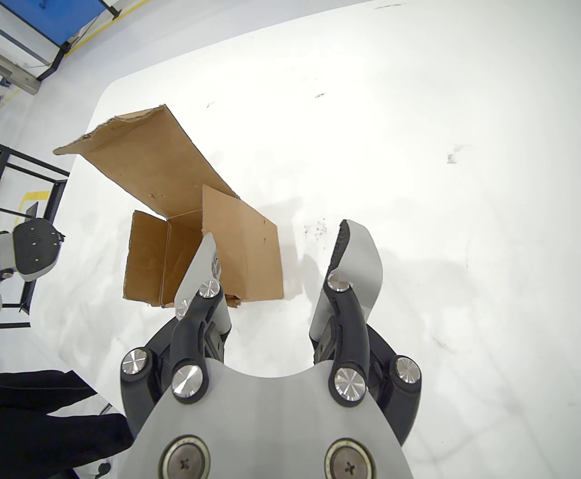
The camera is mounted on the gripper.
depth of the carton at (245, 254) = 17 centimeters
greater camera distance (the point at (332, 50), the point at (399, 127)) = The point at (332, 50)
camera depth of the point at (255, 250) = 19 centimeters
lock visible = No
